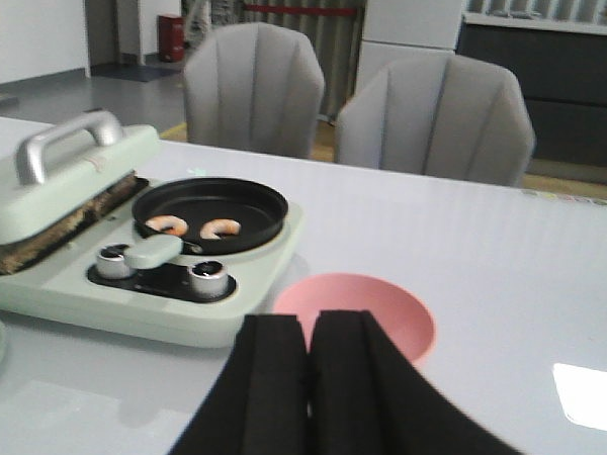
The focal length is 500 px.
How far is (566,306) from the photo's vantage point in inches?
21.75

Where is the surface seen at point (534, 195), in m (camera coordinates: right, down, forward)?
(0.388, -0.054, 0.846)

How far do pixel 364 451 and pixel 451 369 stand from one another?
1.305 feet

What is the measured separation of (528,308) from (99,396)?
0.429 m

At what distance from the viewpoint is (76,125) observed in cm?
47.1

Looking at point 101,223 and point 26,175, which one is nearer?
point 26,175

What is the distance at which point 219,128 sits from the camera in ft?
5.939

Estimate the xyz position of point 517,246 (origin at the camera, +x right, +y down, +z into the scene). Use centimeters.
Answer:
(28.6, 2.5, 67.6)

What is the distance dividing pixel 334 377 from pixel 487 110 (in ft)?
4.192

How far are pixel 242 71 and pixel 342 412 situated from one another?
181.1 cm

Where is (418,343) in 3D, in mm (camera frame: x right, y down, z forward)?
(90, 90, 395)

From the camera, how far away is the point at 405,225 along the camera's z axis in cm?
70.5

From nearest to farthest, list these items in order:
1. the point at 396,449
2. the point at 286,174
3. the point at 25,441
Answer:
1. the point at 396,449
2. the point at 25,441
3. the point at 286,174

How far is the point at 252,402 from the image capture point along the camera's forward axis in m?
0.083

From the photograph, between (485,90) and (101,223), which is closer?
(101,223)

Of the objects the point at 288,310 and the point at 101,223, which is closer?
the point at 288,310

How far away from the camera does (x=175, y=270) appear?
44.5cm

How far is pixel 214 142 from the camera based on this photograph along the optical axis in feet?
5.943

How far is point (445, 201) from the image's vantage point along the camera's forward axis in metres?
0.797

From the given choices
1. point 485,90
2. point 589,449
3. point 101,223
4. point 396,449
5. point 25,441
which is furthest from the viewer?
point 485,90

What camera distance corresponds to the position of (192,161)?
0.881 metres

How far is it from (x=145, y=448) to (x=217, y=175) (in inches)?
21.00

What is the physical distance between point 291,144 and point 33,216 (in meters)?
1.435
